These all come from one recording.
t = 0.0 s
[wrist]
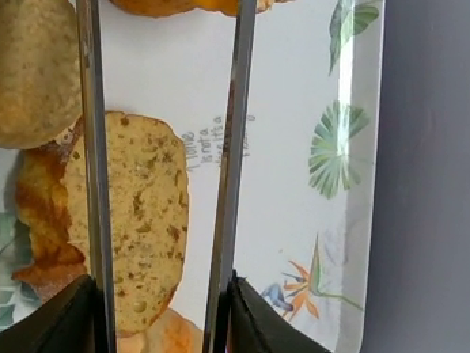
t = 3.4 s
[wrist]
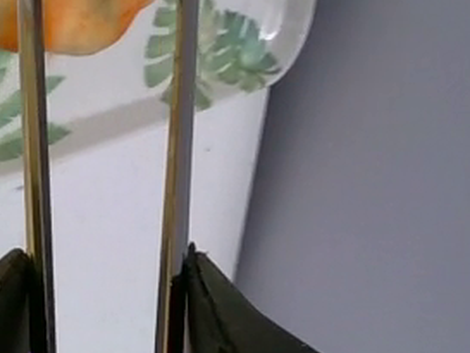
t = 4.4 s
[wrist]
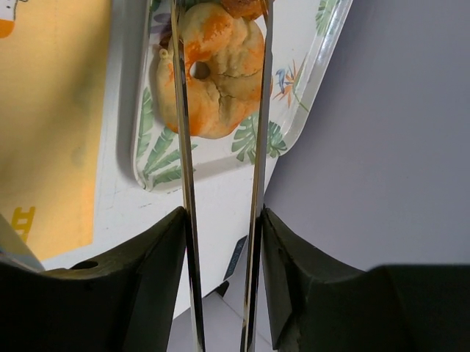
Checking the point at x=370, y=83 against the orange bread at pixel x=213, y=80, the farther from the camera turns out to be the point at x=370, y=83.
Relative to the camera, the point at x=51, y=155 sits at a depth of 7.6 inches.
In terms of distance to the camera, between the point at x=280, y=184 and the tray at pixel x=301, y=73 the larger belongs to the point at x=280, y=184.
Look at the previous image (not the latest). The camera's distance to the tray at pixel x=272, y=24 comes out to 18.7 inches.
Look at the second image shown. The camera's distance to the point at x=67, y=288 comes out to 15.6 inches.
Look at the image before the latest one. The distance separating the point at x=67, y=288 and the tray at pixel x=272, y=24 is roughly 8.9 inches.
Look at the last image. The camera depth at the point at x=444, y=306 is 1.2 inches.
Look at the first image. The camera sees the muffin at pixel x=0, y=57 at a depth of 7.4 inches.
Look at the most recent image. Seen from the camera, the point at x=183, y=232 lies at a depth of 5.1 inches.
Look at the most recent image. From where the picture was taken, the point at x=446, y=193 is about 14.3 inches away.
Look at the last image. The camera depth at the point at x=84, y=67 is 7.2 inches.
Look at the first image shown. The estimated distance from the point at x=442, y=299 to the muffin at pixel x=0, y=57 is 14.2 inches.
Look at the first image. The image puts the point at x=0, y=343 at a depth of 3.5 inches.
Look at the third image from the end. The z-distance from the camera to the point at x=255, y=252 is 14.1 inches.
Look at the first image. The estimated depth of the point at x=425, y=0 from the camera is 15.4 inches.
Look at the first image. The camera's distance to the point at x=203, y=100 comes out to 12.0 inches.
